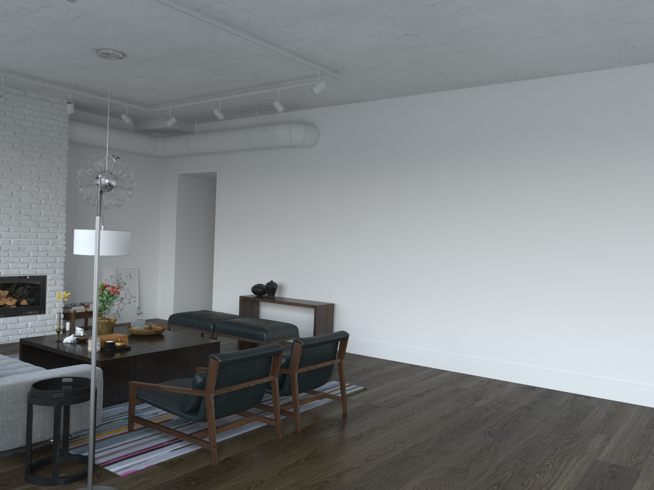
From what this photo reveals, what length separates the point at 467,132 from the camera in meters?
6.41

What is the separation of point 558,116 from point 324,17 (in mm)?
2780

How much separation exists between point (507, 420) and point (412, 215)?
280cm

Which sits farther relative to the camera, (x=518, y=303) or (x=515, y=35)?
(x=518, y=303)

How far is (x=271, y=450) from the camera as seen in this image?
3.88m

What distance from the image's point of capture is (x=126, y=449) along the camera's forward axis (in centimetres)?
378

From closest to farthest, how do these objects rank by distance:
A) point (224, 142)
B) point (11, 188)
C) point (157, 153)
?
point (11, 188) → point (224, 142) → point (157, 153)

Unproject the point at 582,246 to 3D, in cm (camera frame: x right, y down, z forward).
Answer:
(255, 2, 568)

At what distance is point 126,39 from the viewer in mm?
5223

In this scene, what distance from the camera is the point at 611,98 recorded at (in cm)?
554

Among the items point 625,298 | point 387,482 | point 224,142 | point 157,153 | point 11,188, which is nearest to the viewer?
point 387,482

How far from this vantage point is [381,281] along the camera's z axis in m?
7.05

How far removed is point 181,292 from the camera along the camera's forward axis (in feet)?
31.4

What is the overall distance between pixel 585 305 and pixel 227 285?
16.7ft

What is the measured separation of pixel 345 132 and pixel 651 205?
12.0 feet

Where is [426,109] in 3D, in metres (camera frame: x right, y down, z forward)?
(1.18, -1.61, 6.71)

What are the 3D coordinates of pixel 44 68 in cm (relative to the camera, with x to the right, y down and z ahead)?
(-311, -195, 624)

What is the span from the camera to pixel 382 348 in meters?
7.01

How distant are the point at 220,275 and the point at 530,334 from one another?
15.5 feet

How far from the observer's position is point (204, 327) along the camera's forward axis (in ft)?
22.2

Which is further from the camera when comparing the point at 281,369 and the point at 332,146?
the point at 332,146

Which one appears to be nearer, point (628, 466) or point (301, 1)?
point (628, 466)

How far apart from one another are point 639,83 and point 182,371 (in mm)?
5102
